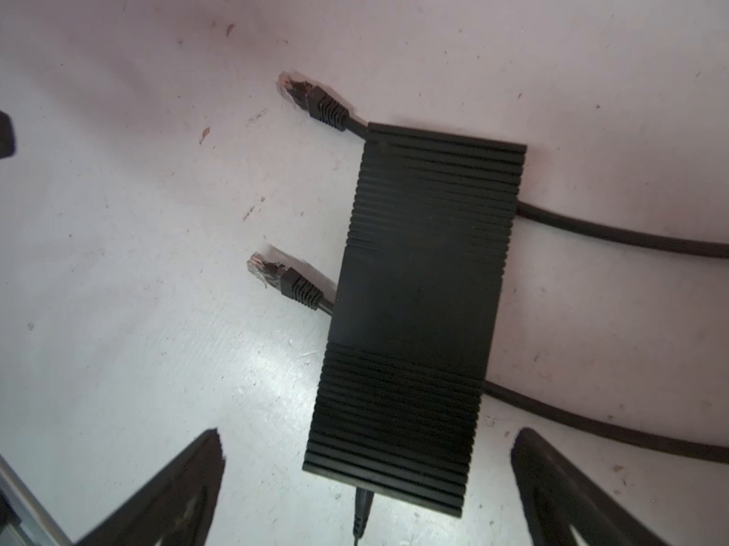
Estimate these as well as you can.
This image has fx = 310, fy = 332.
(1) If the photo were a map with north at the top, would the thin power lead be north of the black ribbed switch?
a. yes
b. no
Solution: b.
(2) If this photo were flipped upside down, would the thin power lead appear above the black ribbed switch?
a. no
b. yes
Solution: b.
